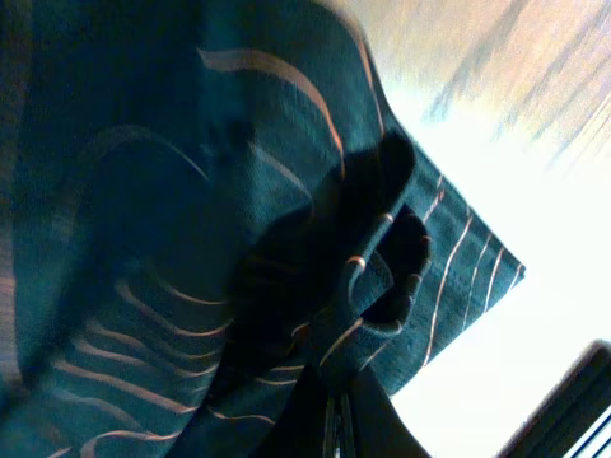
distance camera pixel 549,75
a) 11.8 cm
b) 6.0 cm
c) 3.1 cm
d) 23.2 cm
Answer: a)
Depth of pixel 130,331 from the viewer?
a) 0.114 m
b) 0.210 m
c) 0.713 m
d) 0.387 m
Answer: a)
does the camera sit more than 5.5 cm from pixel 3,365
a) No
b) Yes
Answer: b)
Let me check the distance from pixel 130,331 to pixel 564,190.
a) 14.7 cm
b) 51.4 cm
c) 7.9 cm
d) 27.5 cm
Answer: a)
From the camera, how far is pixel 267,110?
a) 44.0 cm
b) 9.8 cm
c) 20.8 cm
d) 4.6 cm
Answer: b)
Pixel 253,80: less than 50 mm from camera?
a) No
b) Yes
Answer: a)
